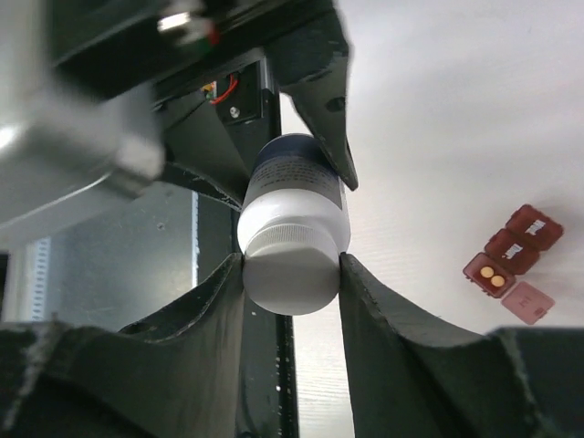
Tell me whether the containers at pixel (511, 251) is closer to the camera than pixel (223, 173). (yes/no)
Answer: No.
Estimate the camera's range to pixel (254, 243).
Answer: Somewhere near 13.6 cm.
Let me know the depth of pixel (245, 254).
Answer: The depth is 13.6 cm.
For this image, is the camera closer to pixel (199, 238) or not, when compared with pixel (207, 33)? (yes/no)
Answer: No.
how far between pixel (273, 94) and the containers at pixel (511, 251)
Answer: About 34.8 cm, straight-line.
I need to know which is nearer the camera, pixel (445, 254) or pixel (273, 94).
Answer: That's pixel (445, 254).
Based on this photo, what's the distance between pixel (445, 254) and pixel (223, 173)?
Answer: Estimated: 27.4 cm.
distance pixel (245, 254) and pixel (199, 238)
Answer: Looks like 37.9 cm.
